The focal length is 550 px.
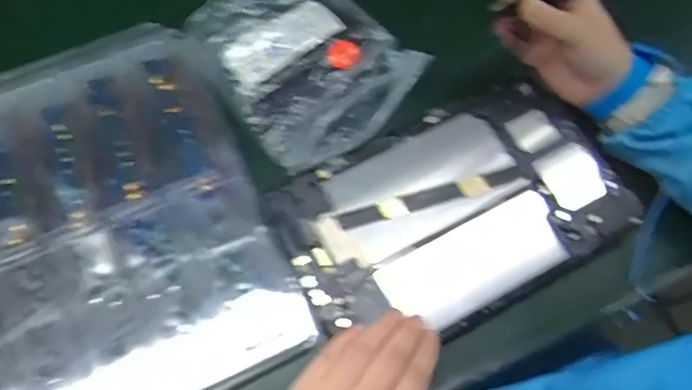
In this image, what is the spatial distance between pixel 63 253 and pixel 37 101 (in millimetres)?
123

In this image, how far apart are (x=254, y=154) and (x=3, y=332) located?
0.679 ft

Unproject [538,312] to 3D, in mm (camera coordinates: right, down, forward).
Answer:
(134, 82, 383)

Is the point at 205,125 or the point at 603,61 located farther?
the point at 205,125

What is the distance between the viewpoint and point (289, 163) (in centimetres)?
43.0

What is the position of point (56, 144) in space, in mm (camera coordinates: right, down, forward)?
(-215, -38, 408)

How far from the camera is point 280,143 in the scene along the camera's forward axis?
1.435ft

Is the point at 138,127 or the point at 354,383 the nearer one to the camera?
the point at 354,383

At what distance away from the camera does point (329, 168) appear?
406 mm

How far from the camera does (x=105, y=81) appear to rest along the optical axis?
0.426m

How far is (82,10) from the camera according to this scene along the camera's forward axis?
125.6 cm

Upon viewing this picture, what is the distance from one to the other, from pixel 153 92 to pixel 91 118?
0.050 metres

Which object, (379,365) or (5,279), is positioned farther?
(5,279)

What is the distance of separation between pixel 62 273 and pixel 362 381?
21.6 centimetres

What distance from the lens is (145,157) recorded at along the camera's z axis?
1.331 feet

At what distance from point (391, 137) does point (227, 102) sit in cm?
13.6

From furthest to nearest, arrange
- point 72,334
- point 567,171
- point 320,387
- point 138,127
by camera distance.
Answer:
point 567,171 > point 138,127 > point 72,334 > point 320,387

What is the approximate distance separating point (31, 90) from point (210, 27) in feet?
0.479

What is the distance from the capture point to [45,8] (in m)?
1.225

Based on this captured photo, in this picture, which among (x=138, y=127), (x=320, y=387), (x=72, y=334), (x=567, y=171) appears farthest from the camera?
(x=567, y=171)

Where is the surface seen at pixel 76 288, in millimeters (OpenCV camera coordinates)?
(-182, 63, 371)

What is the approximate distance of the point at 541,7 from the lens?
0.366 metres

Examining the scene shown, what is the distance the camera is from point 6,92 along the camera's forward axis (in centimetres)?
41.8
